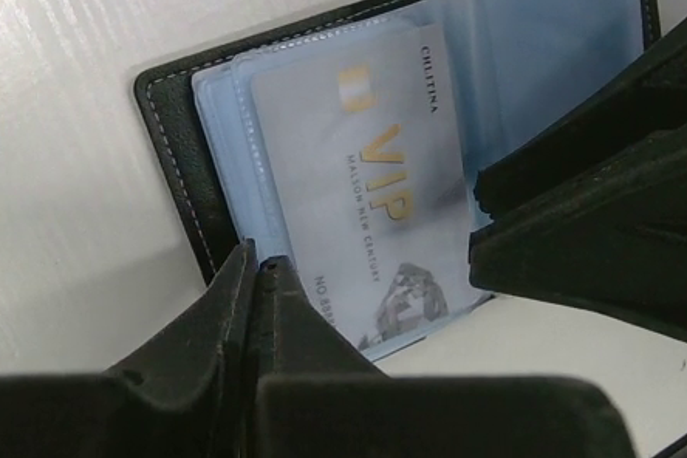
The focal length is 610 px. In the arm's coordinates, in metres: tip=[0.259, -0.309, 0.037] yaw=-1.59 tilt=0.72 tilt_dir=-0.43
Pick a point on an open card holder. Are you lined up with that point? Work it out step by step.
Open card holder: pixel (175, 152)
Where the gripper would land if it went straight down: (245, 244)
Gap right in the image ≈ -0.019 m
Gap up in the image ≈ 0.028 m
Image right, in the arm's axes = (cos(yaw), sin(yaw)) = (cos(-1.59), sin(-1.59)) = (-0.019, -1.000)
Image up, in the arm's axes = (-sin(yaw), cos(yaw)) = (1.000, -0.019)
Move = gap right * image right + gap up * image up = -0.019 * (-0.019, -1.000) + 0.028 * (1.000, -0.019) = (0.028, 0.018) m
Target = tip + move = (0.259, -0.309) + (0.028, 0.018) = (0.287, -0.291) m
Length of the move = sqrt(0.028^2 + 0.018^2) = 0.033 m
Lined up (within 0.02 m)? 0.033 >= 0.02, so no
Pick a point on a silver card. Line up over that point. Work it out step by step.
Silver card: pixel (375, 170)
Where the gripper would land if it went straight down: (245, 244)
Gap right in the image ≈ 0.034 m
Gap up in the image ≈ 0.021 m
Image right, in the arm's axes = (cos(yaw), sin(yaw)) = (cos(-1.59), sin(-1.59)) = (-0.019, -1.000)
Image up, in the arm's axes = (-sin(yaw), cos(yaw)) = (1.000, -0.019)
Move = gap right * image right + gap up * image up = 0.034 * (-0.019, -1.000) + 0.021 * (1.000, -0.019) = (0.020, -0.034) m
Target = tip + move = (0.259, -0.309) + (0.020, -0.034) = (0.279, -0.343) m
Length of the move = sqrt(0.020^2 + (-0.034)^2) = 0.039 m
Lined up already (within 0.02 m)? 0.039 >= 0.02, so no
